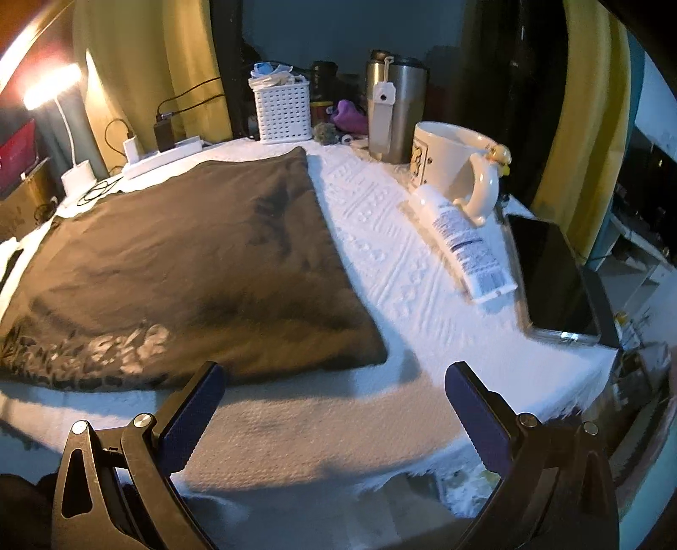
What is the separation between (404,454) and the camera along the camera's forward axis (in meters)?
0.109

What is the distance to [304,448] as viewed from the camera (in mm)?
112

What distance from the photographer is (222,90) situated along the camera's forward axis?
36.7cm

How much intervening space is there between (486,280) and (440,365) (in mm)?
78

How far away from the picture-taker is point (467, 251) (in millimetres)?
180

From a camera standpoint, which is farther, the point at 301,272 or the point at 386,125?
the point at 386,125

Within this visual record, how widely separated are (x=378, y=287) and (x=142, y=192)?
1.253ft

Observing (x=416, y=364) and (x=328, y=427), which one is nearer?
(x=328, y=427)

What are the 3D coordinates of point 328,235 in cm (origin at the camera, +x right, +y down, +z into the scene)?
(-0.7, -4.4, 21.4)

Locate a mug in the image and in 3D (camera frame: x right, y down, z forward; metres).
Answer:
(449, 163), at (0.108, -0.120, 0.213)

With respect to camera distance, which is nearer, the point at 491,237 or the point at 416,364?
the point at 416,364

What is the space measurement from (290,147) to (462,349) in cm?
40.8

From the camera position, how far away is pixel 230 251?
193 millimetres

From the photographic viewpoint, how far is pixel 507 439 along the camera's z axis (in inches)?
2.14

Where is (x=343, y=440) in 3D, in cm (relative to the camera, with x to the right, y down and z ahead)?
(0.3, 7.6, 11.5)

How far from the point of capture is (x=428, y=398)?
0.129 metres

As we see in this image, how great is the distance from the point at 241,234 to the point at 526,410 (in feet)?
0.811

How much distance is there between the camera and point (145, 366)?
0.420 ft
